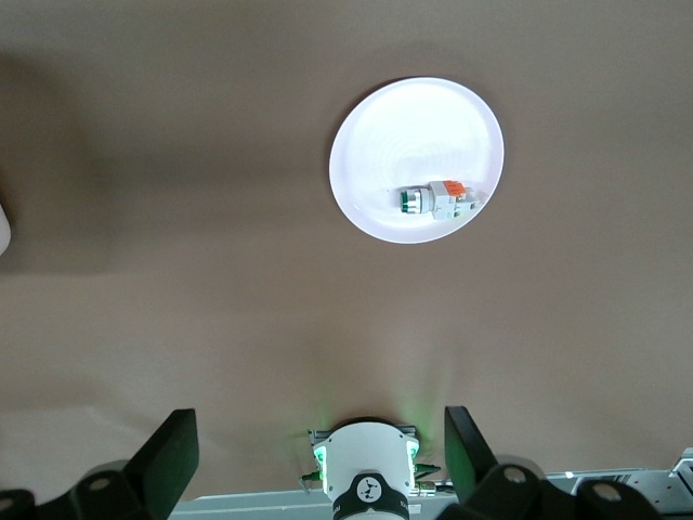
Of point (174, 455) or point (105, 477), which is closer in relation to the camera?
point (105, 477)

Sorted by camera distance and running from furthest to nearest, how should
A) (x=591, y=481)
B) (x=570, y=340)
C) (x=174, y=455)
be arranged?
(x=570, y=340)
(x=174, y=455)
(x=591, y=481)

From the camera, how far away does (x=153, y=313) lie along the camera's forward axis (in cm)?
56.7

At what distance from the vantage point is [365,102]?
1.345ft

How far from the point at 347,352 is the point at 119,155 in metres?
0.391

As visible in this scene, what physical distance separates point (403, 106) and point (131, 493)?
0.398 metres

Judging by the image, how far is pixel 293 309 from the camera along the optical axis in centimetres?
57.1

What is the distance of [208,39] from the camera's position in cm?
38.4

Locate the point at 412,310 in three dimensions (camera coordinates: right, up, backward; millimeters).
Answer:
(87, -67, -581)

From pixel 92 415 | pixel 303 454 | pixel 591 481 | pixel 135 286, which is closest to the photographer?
pixel 591 481

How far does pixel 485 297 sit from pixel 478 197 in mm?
166

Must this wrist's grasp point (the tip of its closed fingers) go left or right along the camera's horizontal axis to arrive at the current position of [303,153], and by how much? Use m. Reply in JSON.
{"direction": "left", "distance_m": 0.038}

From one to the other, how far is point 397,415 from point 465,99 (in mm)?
521

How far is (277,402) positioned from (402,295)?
11.42 inches

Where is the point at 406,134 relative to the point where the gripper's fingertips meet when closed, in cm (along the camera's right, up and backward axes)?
(7.1, 19.2, -27.4)

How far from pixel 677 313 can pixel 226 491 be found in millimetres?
856

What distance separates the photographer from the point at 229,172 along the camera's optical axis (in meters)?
0.458

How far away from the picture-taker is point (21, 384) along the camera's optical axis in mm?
636

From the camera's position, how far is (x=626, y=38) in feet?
1.298

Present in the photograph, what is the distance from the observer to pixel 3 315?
0.560 m

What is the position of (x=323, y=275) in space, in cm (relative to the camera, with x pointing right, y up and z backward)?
(-3.3, -1.8, -54.2)

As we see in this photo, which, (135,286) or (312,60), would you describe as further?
(135,286)

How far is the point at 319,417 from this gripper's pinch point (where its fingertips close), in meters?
0.586

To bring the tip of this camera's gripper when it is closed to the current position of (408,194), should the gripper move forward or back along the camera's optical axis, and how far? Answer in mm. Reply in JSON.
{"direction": "forward", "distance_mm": 297}

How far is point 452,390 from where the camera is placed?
2.240 feet

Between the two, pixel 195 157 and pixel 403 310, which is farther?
pixel 403 310

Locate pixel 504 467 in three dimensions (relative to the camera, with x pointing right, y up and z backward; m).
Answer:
(0.040, -0.053, -0.107)
